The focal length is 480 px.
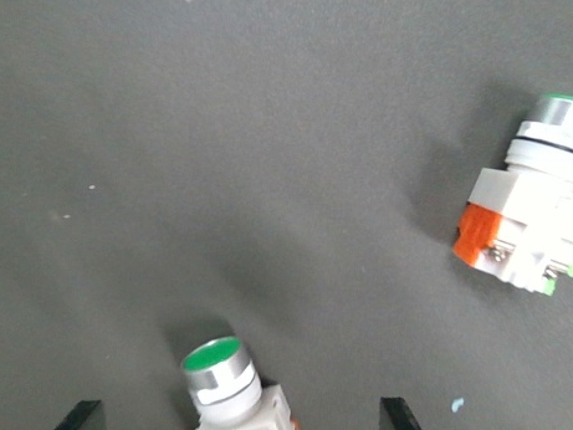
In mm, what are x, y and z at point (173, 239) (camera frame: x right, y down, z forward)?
(-47, 10, 197)

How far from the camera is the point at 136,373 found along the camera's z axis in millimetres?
208

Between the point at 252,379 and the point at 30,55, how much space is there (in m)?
0.154

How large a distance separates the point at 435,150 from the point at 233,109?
79 millimetres

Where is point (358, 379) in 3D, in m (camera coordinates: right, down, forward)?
(0.031, 0.071, 0.203)

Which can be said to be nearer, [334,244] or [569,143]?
[569,143]

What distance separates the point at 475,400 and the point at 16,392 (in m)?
0.206

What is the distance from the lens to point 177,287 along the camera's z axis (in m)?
0.201

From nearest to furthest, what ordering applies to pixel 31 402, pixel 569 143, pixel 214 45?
pixel 569 143
pixel 214 45
pixel 31 402

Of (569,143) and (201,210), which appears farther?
(201,210)

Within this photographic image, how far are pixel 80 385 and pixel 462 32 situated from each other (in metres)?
0.215

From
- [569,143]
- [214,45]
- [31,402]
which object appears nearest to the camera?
[569,143]

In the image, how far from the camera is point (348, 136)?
18.7 centimetres

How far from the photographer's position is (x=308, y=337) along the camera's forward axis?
0.660 feet

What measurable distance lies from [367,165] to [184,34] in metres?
0.085

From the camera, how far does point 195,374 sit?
179 millimetres

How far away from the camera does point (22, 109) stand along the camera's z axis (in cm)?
19.2

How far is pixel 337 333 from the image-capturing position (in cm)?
20.0

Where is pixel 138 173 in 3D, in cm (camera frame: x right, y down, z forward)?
(-6.0, -1.7, 19.4)

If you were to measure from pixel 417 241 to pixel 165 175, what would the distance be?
103 mm

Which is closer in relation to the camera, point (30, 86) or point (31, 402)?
point (30, 86)

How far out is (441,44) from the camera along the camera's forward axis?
18.1 cm

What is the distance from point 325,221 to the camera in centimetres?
19.3
